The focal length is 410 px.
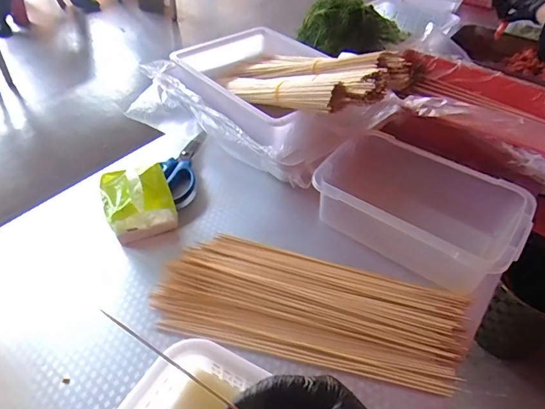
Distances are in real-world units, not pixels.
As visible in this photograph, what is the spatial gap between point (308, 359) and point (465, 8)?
4.772 feet

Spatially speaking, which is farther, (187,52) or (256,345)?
(187,52)

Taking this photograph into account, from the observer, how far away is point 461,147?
2.361ft

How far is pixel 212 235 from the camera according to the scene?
1.981 ft

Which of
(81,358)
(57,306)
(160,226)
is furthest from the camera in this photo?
(160,226)

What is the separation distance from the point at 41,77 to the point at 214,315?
1996mm

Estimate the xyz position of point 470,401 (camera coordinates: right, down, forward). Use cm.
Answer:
(46.8, 46.7, 99.8)

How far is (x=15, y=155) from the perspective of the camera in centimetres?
151.7

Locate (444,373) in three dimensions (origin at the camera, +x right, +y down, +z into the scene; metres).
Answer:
(0.192, 0.190, 0.471)

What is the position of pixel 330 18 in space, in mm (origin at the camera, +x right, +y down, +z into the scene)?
(127, -412, 921)

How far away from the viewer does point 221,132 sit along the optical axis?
0.705 metres

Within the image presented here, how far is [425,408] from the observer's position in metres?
0.446

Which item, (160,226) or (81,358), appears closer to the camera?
(81,358)

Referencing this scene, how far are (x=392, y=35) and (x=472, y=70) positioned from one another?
0.898ft

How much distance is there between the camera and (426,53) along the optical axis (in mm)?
937

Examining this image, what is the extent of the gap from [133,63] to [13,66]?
60.3 cm

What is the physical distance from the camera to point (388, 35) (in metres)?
1.067

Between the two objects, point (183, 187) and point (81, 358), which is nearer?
point (81, 358)

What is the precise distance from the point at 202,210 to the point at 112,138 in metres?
1.070

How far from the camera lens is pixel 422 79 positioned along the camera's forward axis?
3.004 feet

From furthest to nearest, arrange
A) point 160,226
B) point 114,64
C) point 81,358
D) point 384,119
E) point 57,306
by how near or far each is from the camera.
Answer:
point 114,64 → point 384,119 → point 160,226 → point 57,306 → point 81,358

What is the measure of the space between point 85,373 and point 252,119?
0.433 metres

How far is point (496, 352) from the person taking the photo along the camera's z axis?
3.466 feet
